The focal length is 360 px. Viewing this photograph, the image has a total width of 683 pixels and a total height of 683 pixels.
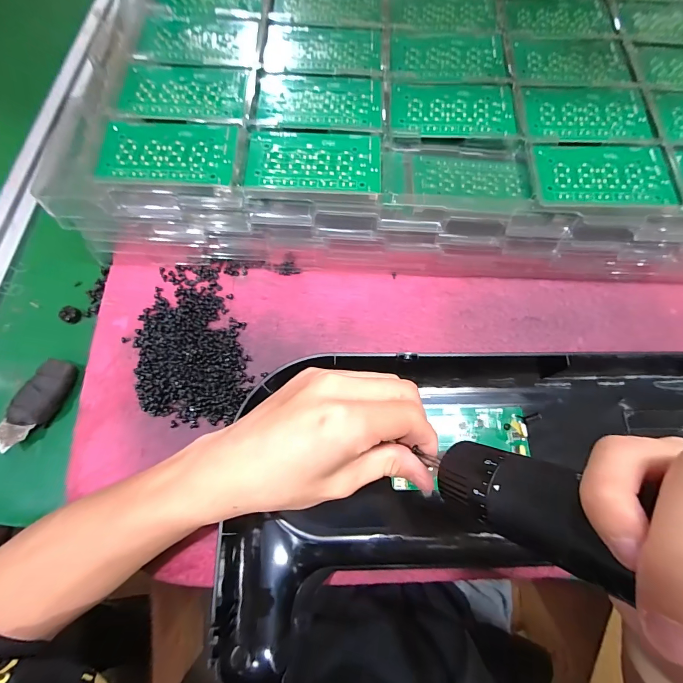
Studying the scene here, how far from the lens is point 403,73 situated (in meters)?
0.330

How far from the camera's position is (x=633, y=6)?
373 mm

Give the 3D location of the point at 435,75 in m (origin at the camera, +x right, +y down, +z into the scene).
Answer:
(0.087, -0.246, 0.330)

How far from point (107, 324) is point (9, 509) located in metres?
0.157

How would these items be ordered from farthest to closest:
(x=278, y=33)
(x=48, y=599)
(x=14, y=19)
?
(x=14, y=19), (x=278, y=33), (x=48, y=599)

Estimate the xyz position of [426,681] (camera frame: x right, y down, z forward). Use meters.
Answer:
(0.079, 0.318, 0.335)

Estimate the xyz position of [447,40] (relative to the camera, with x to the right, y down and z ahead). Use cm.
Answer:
(10.2, -28.9, 34.5)

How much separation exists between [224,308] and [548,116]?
331 millimetres

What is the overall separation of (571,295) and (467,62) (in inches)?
9.41

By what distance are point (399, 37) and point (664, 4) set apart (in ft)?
0.960

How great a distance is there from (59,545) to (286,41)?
0.436 m

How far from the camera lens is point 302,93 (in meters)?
0.313

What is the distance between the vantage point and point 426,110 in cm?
31.4

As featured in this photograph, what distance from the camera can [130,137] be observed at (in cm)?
28.7

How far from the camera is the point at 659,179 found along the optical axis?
28.8 centimetres

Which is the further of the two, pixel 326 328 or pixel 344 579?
pixel 326 328

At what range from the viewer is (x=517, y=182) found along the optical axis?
0.996ft

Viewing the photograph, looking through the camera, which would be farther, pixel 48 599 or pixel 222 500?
pixel 48 599

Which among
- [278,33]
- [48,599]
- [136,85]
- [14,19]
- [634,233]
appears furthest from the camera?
[14,19]

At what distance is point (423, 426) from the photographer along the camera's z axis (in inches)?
7.68

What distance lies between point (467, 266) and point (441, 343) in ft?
0.256

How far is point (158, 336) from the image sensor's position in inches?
11.56
